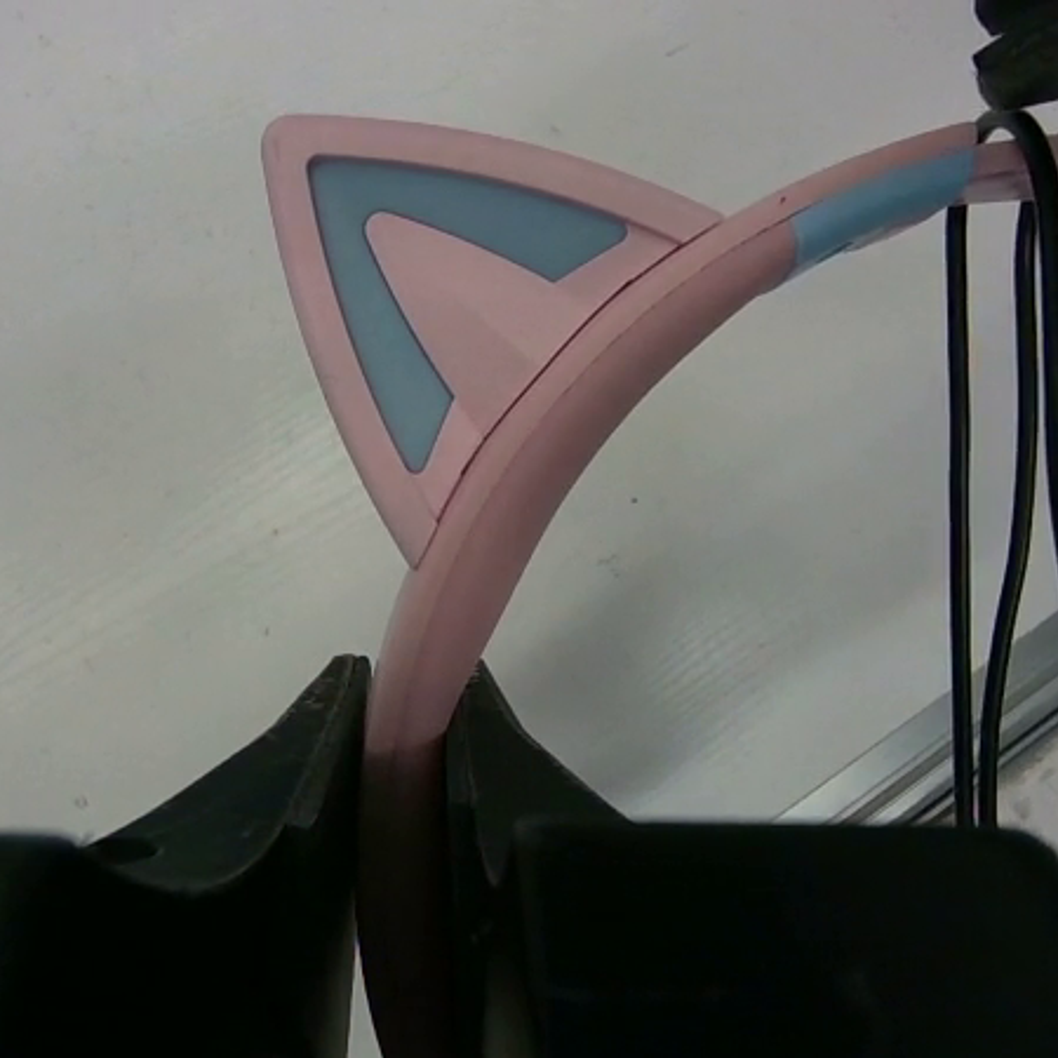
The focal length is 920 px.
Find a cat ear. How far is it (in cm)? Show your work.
Location: (450, 257)
Opposite edges: (268, 129), (542, 369)
Apparent span = √((542 − 268)² + (369 − 129)²) = 364 px
Actual span ≈ 4.1 cm
Depth = focal length × actual span ÷ apparent span = 920 × 4.1 ÷ 364 = 10.4 cm
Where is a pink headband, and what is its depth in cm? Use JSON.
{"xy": [497, 292], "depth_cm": 10.7}
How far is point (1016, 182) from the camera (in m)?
0.105
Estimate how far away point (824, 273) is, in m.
0.365
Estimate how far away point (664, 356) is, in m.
0.108
